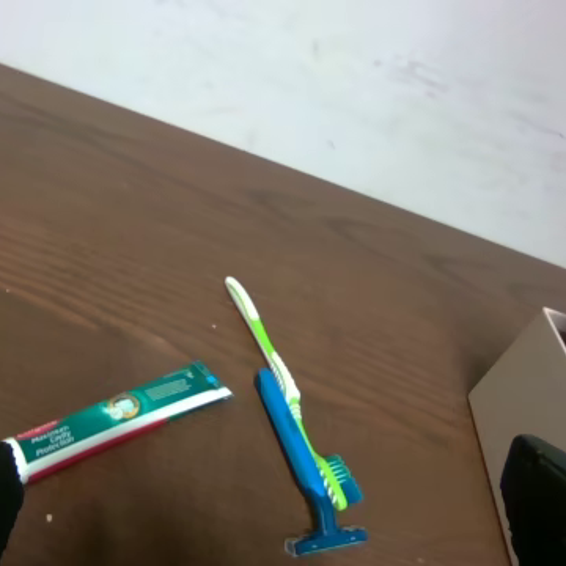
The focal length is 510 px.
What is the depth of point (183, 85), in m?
0.570
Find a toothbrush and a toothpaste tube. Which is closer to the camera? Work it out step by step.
Toothbrush: pixel (337, 480), depth ≈ 27.4 cm
Toothpaste tube: pixel (79, 434), depth ≈ 23.9 cm
Comparison: 23.9 < 27.4
Answer: toothpaste tube
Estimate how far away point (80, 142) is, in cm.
49.8
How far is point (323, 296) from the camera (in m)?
0.422
